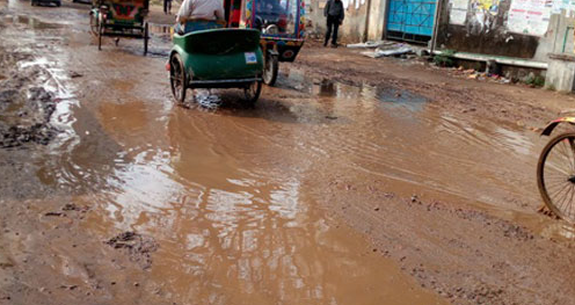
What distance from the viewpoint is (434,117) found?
369 inches

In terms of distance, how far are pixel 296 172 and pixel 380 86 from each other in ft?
22.3

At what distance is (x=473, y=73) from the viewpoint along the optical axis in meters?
15.5

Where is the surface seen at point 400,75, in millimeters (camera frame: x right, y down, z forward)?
(2731, -1846, 14323)

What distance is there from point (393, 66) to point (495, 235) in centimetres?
1206

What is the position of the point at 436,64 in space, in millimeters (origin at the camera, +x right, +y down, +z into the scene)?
(4310, -2546, 17090)

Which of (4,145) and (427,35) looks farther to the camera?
(427,35)

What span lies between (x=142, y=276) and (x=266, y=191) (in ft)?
6.05

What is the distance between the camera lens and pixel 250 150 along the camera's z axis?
6.81 m

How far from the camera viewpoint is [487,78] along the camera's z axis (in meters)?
15.0

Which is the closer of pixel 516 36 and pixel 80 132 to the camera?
pixel 80 132

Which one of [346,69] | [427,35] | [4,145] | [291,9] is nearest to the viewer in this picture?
[4,145]

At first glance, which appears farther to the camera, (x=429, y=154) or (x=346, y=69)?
(x=346, y=69)

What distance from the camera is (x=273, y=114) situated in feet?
29.0

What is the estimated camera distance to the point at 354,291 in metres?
3.71

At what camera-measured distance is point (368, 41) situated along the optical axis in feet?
71.6

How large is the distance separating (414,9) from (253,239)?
16852 millimetres

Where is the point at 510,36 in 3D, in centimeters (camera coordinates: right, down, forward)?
(596, -309, 1563)

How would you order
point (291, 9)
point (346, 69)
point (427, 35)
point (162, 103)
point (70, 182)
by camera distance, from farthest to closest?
point (427, 35) > point (346, 69) > point (291, 9) > point (162, 103) > point (70, 182)

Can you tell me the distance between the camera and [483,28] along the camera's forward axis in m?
16.6

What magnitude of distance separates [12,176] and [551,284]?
4476 millimetres

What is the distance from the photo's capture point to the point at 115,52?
15.0 m

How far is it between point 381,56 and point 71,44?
8.99 metres
